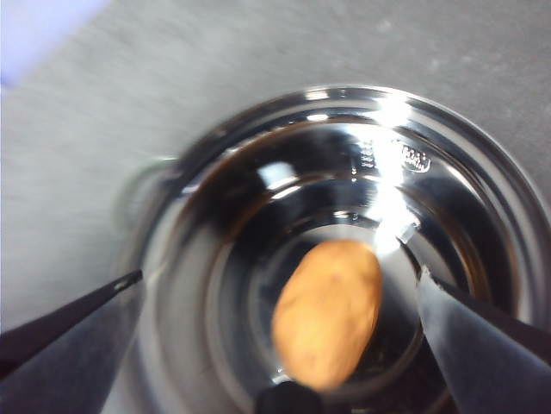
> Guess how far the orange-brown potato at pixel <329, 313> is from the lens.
22.6 centimetres
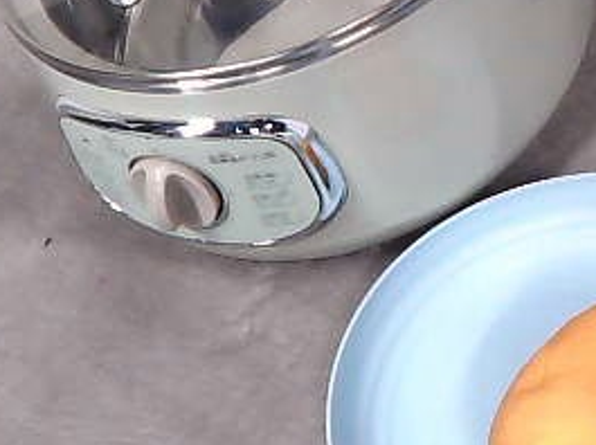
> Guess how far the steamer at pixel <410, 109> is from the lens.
37.5 centimetres
